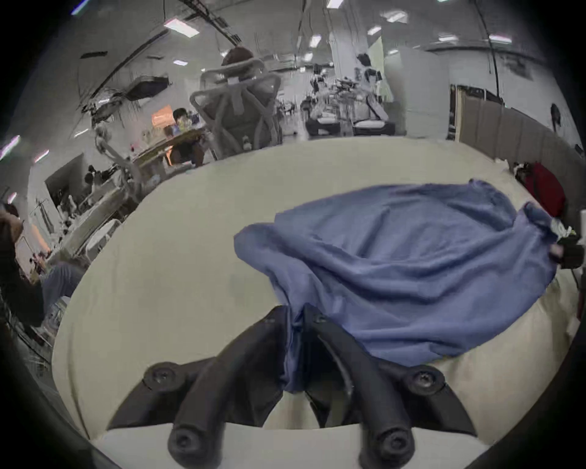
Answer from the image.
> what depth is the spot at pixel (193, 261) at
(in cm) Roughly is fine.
about 26 cm
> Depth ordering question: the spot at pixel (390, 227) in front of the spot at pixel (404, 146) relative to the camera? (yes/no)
yes
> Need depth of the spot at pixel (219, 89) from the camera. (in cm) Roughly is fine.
about 62 cm
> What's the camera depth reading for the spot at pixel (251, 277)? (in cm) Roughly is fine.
about 22 cm
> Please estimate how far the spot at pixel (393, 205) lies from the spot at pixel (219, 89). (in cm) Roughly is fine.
about 95 cm
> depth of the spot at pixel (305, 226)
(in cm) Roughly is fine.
about 24 cm
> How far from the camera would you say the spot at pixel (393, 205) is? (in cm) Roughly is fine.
about 24 cm
